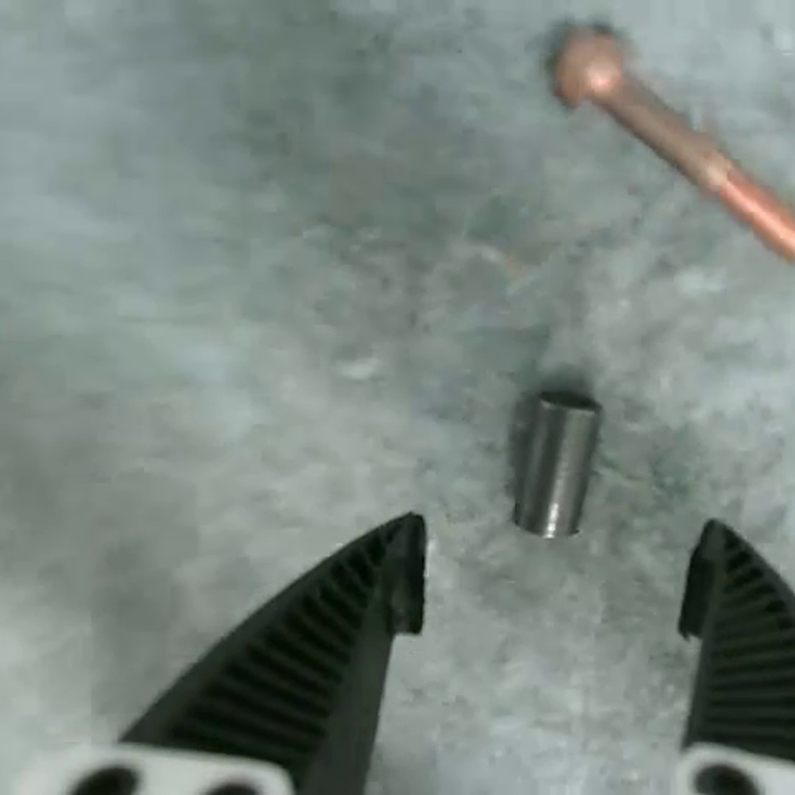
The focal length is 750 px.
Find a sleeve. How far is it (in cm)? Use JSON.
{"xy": [557, 462], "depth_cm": 17.6}
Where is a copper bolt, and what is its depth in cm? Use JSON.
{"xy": [678, 148], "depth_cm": 17.0}
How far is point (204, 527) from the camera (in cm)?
21.1
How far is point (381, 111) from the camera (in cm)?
18.3
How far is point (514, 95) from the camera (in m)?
0.176
